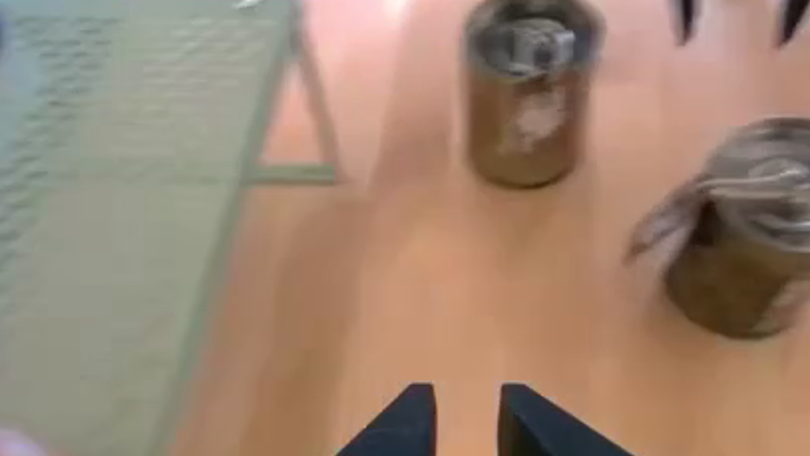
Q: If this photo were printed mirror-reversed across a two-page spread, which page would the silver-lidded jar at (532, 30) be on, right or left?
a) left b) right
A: a
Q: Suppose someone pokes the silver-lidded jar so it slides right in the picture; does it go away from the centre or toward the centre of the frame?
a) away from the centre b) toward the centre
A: a
